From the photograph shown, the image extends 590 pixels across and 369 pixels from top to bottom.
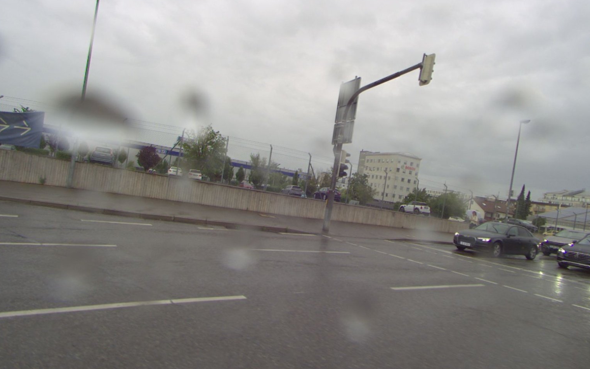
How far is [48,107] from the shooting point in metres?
16.6

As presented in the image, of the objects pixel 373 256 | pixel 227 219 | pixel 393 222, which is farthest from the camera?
pixel 393 222

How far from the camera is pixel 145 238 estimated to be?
28.3 ft

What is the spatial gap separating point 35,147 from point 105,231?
10314 mm

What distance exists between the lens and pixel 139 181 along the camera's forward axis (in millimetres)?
16575

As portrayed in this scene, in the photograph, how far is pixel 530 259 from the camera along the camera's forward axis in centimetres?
1656

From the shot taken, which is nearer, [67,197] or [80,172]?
[67,197]

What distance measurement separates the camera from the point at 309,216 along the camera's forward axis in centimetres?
1837

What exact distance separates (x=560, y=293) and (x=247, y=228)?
29.9 feet

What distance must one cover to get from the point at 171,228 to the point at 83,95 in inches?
355

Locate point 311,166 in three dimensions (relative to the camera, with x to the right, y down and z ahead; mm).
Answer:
(791, -828, 18285)

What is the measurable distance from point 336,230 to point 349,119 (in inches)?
179

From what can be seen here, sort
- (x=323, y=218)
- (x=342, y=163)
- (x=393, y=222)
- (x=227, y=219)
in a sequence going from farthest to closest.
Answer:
(x=393, y=222), (x=323, y=218), (x=342, y=163), (x=227, y=219)

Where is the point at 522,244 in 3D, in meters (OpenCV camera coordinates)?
(9.88, 2.52, 16.18)

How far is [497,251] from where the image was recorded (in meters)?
15.3

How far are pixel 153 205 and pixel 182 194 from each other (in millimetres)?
2196

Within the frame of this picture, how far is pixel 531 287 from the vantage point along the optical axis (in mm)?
9055

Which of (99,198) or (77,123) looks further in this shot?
(77,123)

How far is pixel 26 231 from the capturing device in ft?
25.2

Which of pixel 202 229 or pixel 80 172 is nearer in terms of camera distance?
pixel 202 229

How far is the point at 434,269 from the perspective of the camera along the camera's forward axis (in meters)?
9.65

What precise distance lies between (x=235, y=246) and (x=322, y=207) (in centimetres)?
1008

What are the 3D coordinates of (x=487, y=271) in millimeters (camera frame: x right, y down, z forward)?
(5540, 2410, 10742)
